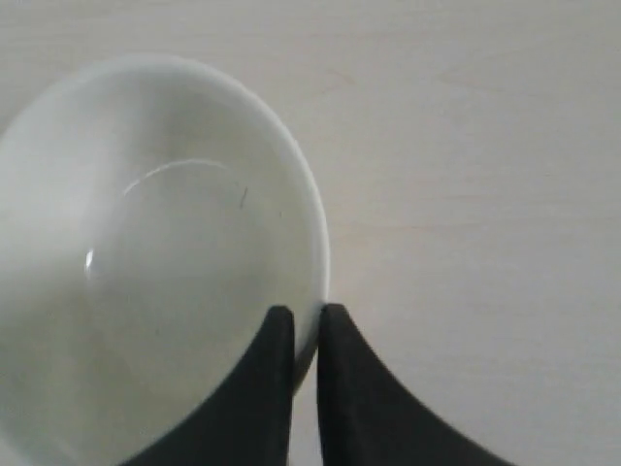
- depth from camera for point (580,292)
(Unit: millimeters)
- 147mm, roughly.
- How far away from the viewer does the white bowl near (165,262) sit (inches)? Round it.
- Roughly 7in.
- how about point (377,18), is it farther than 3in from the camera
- Yes
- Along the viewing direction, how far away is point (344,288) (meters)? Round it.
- Roughly 0.17m from the viewpoint.
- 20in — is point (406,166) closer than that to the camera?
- Yes
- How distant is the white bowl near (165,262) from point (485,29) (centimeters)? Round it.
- Somewhere around 14cm.
